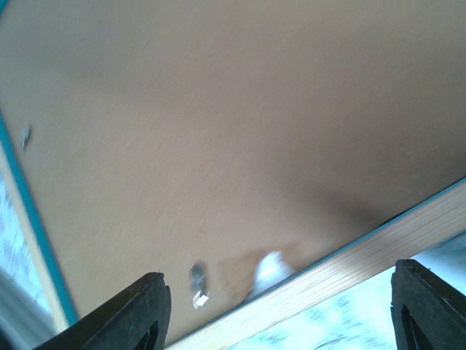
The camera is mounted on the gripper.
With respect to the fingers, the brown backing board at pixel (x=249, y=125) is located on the left.
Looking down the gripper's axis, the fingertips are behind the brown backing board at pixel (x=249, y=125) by 9.1 centimeters.
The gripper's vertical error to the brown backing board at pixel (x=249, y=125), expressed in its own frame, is 2.5 centimeters up.
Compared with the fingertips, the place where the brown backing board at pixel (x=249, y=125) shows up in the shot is higher.
